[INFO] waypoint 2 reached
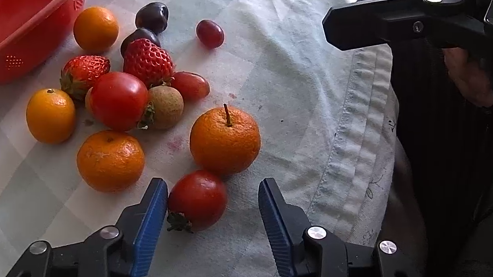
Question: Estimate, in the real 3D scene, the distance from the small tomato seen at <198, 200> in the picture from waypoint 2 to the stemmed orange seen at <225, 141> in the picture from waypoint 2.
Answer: Roughly 3.2 cm.

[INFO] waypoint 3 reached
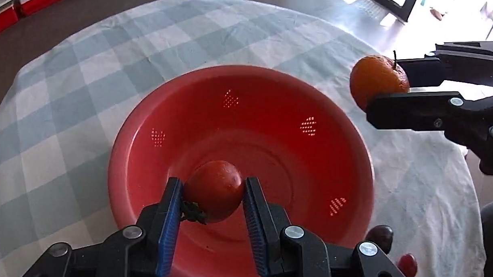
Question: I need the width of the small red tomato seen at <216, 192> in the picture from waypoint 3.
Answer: Something like 2.7 cm.

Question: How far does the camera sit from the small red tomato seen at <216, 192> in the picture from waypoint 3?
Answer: Approximately 10.6 cm.

